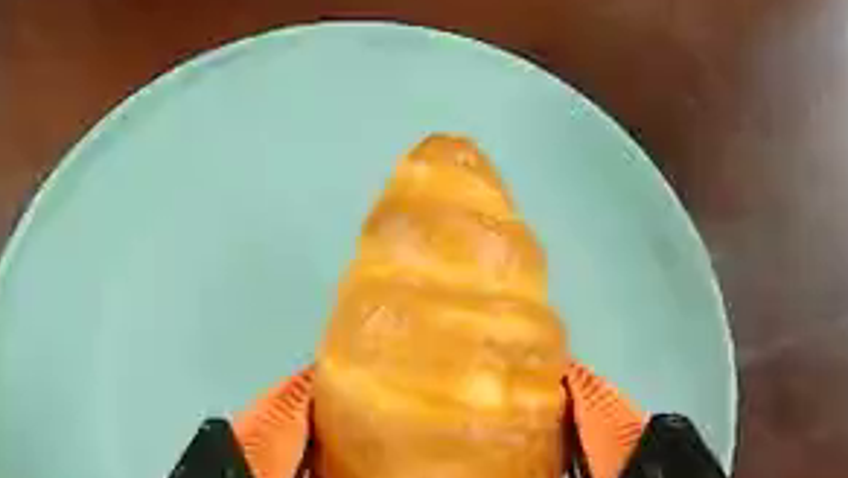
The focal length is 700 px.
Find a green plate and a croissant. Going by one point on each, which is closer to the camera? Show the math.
Green plate: at (164, 281), depth ~ 24.6 cm
Croissant: at (438, 403), depth ~ 15.3 cm
Depths: 15.3 < 24.6
Answer: croissant
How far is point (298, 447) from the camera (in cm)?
15.9
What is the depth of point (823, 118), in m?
0.264
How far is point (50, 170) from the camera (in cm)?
25.5
